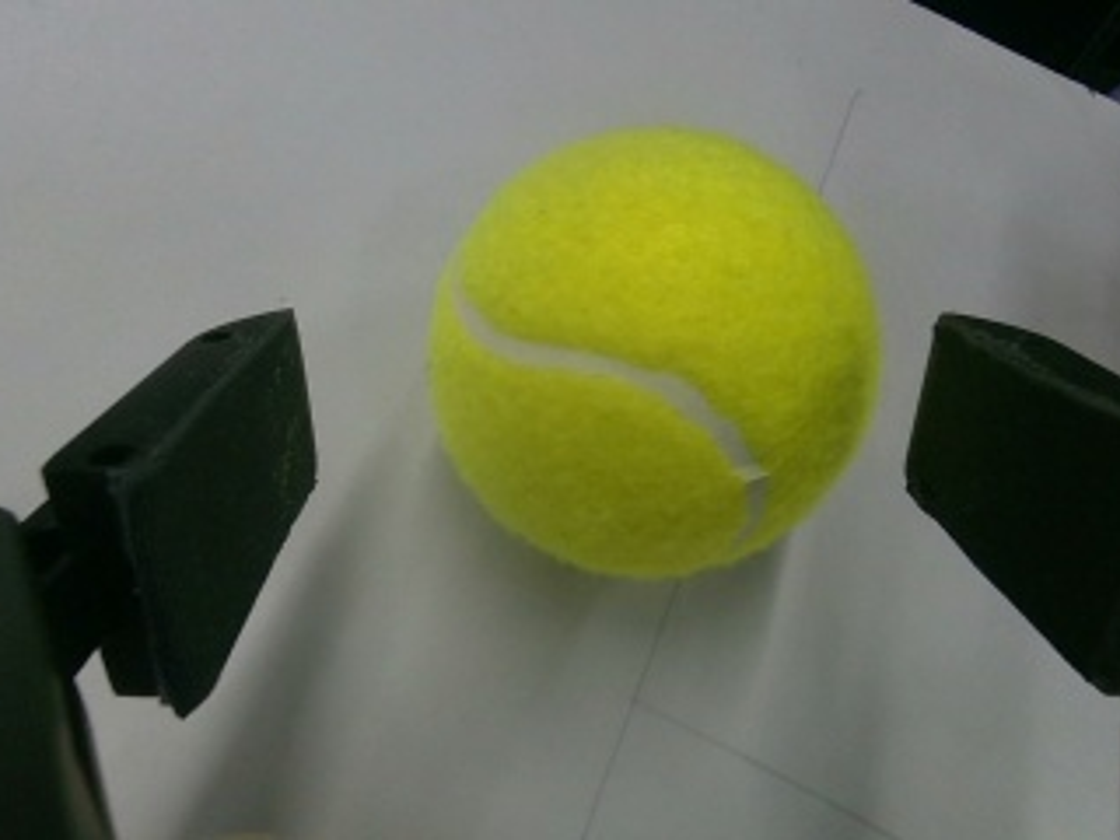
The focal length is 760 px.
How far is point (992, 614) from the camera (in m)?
0.15
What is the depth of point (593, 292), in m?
0.09
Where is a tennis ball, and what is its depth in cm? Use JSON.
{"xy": [656, 351], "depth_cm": 8.7}
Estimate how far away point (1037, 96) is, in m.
0.25
